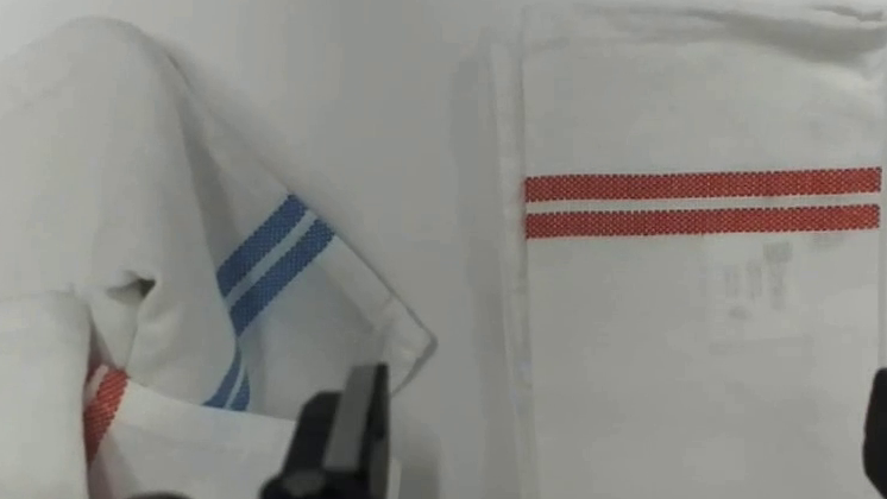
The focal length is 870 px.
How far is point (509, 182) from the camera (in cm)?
36.3
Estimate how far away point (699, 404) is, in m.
0.375
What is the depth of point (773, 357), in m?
0.372
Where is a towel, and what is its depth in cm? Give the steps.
Position in the image: (693, 119)
Endpoints: (507, 298), (878, 295)
Span in pixels = sqrt((878 - 507)^2 + (298 - 295)^2) = 371 px
True span ≈ 15.6 cm
Distance from the camera = focal length * true span / span in pixels = 870 * 15.6 / 371 = 36.6 cm
